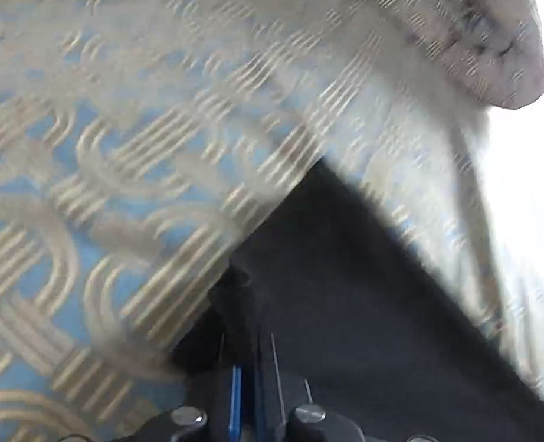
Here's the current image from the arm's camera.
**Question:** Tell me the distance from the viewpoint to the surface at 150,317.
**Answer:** 0.135 m

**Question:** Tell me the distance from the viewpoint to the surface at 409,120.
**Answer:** 0.365 m

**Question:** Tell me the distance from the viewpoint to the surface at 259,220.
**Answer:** 0.190 m

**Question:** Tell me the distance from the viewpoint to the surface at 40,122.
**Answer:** 0.153 m

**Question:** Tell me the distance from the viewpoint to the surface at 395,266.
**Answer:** 0.227 m

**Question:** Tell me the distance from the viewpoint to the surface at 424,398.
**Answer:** 0.187 m

